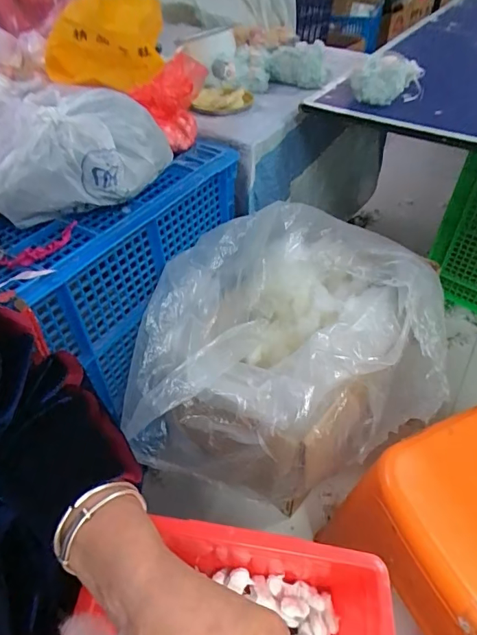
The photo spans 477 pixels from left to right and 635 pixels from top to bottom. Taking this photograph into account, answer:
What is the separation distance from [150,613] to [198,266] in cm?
49.0

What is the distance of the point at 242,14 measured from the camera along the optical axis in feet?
3.683

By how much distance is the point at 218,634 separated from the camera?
226 mm

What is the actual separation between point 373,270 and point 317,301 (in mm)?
113

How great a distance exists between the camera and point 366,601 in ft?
1.359

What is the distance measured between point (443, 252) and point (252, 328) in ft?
2.568

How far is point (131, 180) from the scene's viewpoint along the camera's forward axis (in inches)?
22.16

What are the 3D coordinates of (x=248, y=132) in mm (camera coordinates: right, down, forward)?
(19, -360, 837)

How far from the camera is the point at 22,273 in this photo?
514 mm

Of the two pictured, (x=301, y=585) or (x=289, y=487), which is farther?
(x=289, y=487)

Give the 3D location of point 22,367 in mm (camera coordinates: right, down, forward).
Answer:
(-168, 39, 336)

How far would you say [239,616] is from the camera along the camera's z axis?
0.779 ft

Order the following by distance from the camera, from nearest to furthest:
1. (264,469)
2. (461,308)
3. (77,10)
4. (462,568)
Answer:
(462,568)
(264,469)
(77,10)
(461,308)

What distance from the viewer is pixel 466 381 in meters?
1.135

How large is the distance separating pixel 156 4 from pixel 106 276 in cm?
47.5

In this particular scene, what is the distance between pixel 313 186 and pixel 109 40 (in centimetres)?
51.3

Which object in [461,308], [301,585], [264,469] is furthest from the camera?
[461,308]

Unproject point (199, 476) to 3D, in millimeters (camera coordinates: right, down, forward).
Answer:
(-63, 257, 697)

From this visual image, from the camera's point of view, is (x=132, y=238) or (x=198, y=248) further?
(x=198, y=248)

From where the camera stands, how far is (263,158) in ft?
2.558

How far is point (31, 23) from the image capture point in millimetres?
894

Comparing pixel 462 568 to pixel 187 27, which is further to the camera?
pixel 187 27

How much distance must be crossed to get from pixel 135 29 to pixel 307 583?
0.818 meters
